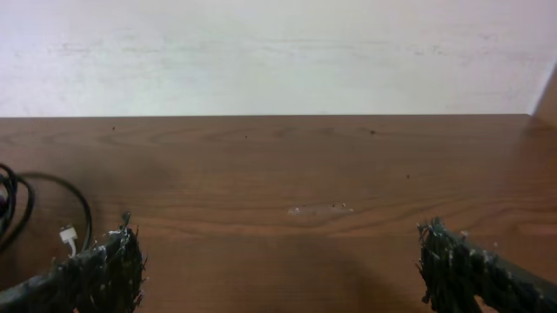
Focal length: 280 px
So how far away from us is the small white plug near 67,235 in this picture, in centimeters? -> 33.1 cm.
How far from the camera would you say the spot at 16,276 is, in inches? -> 11.3 in.
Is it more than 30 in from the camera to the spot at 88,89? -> No.
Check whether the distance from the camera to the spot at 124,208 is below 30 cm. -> No.
